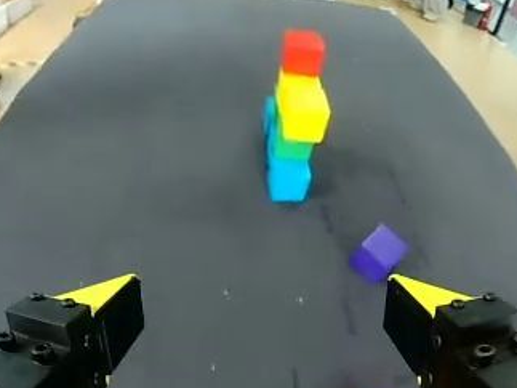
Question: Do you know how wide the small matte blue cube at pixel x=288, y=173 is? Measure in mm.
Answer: 36 millimetres

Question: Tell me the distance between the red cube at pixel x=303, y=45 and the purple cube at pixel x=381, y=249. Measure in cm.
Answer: 17.0 centimetres

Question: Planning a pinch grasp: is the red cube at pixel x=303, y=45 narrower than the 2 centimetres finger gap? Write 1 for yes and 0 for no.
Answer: 0

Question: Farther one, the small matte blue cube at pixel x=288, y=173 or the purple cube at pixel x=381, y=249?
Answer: the small matte blue cube

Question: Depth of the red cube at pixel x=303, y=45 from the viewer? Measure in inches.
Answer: 10.3 inches

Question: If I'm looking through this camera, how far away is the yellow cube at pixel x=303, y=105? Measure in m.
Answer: 0.248 metres

